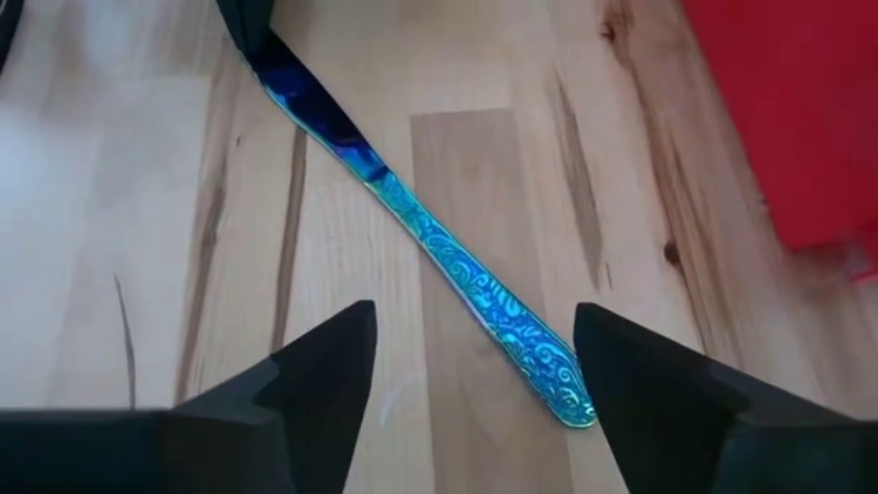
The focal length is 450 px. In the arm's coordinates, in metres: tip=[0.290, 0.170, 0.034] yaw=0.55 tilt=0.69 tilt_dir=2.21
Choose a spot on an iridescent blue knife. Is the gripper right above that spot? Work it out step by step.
Iridescent blue knife: at (538, 350)
Spot straight below the gripper: (476, 344)
Offset right in the image ≈ 0.021 m
Offset up in the image ≈ -0.004 m
Image right, in the arm's axes = (cos(yaw), sin(yaw)) = (cos(0.55), sin(0.55)) = (0.853, 0.523)
Image up, in the arm's axes = (-sin(yaw), cos(yaw)) = (-0.523, 0.853)
Move = offset right * image right + offset up * image up = 0.021 * (0.853, 0.523) + (-0.004) * (-0.523, 0.853) = (0.020, 0.008) m
New position = tip + move = (0.290, 0.170) + (0.020, 0.008) = (0.310, 0.178) m
Distance to move = sqrt(0.020^2 + 0.008^2) = 0.022 m
Lined up (within 0.02 m)? 0.022 >= 0.02, so no
